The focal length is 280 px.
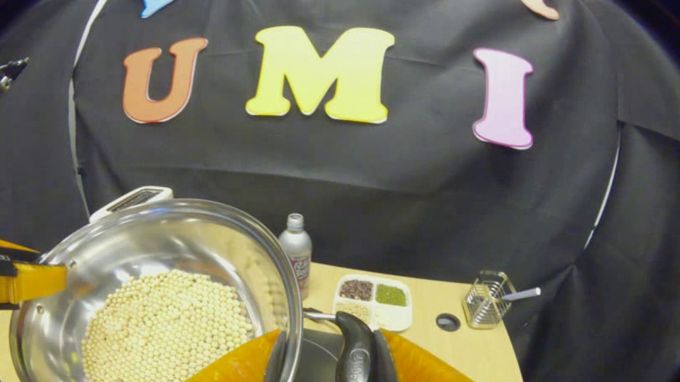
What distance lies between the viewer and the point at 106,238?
0.20 m

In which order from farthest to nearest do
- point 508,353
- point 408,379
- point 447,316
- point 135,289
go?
point 447,316
point 508,353
point 135,289
point 408,379

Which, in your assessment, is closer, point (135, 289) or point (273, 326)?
point (273, 326)

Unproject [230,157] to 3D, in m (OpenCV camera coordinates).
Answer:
(-0.297, -0.113, 0.694)

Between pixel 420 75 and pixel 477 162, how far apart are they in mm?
281

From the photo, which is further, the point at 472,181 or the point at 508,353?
the point at 472,181

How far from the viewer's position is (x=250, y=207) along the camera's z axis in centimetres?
73.0

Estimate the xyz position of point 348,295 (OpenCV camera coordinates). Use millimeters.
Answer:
(19, 240, 512)

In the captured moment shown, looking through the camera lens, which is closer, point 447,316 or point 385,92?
point 447,316

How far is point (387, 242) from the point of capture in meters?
0.71

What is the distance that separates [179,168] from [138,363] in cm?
70.4

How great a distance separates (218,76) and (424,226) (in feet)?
2.37

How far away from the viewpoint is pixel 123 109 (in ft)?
1.93

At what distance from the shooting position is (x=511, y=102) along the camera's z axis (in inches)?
21.38

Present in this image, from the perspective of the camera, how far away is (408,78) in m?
0.60

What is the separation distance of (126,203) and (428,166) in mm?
751

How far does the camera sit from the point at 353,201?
27.21 inches

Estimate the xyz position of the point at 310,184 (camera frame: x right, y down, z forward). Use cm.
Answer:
(-7.5, -2.0, 69.3)

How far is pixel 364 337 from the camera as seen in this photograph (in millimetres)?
119

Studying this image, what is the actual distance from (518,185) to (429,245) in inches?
12.46

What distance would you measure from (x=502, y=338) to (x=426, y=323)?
175 mm

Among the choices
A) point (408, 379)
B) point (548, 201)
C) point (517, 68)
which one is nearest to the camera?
point (408, 379)

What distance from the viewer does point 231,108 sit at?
0.66 metres
